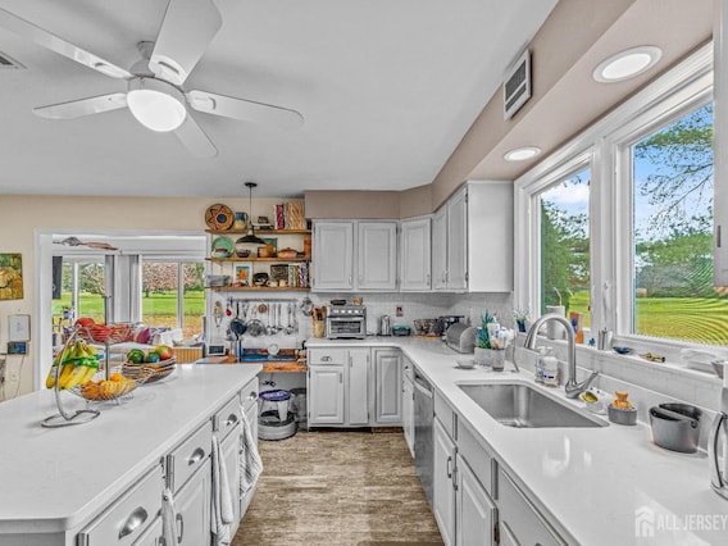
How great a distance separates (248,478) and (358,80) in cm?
221

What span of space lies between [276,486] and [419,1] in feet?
9.62

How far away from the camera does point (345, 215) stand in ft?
14.0

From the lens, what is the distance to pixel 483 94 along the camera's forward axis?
2174mm

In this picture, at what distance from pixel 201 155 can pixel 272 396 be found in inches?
95.6

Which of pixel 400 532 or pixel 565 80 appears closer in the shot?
pixel 565 80

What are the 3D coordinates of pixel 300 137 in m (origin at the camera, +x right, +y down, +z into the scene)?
(-0.44, -0.93, 2.81)

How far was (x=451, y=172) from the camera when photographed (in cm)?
322

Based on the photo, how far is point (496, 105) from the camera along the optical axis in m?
2.17

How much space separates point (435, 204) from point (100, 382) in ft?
10.2

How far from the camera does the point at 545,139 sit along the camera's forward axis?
2.14m

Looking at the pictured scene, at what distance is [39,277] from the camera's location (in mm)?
4395

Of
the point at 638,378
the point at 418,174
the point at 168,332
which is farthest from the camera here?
the point at 168,332

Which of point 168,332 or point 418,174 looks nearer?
point 418,174

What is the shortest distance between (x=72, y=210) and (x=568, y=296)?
495cm

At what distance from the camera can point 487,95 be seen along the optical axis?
219 centimetres

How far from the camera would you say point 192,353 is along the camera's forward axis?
4.63 metres

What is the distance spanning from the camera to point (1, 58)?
1763mm

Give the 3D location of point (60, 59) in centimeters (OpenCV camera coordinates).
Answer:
(-134, -94, 179)

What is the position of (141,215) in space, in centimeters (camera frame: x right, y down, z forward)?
(-249, -64, 453)

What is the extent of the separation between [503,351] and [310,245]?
255 cm

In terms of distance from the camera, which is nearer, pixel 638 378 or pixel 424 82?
pixel 638 378

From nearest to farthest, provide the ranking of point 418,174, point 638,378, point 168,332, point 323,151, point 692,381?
1. point 692,381
2. point 638,378
3. point 323,151
4. point 418,174
5. point 168,332
